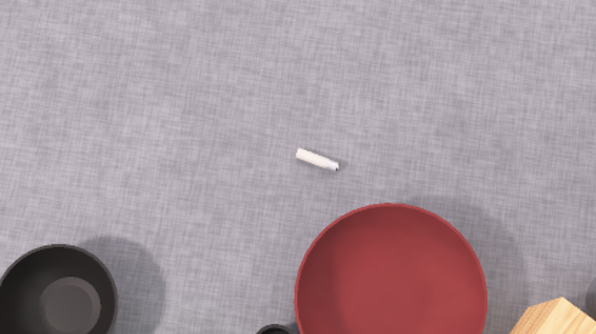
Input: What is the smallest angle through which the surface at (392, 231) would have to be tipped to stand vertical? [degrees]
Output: 53
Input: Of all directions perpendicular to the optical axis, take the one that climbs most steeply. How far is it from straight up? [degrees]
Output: 76
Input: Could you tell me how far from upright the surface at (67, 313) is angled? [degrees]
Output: 90
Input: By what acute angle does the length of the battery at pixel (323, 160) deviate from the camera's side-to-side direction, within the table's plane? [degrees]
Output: 22
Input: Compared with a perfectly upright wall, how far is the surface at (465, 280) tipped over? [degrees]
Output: 44
